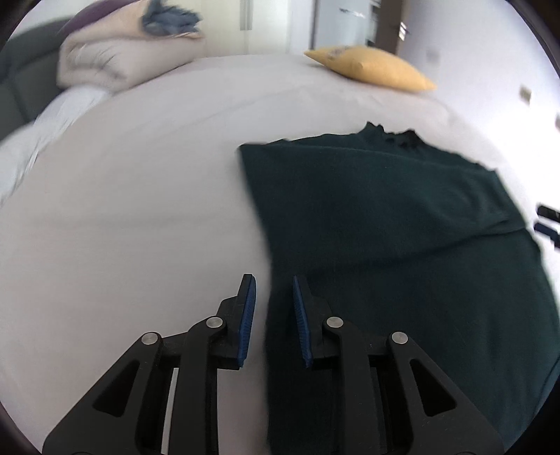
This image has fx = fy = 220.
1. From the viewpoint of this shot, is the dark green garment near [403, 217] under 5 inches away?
no
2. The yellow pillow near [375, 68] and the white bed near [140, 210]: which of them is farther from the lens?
the yellow pillow
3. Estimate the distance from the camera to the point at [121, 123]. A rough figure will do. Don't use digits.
sixteen inches
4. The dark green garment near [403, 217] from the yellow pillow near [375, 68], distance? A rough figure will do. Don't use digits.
twenty-six inches
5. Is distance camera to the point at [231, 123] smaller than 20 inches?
yes
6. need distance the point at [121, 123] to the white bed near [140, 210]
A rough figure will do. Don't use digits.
fifteen inches
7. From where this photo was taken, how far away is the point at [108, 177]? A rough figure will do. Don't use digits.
eleven inches
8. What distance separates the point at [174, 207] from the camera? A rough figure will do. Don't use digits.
nine inches
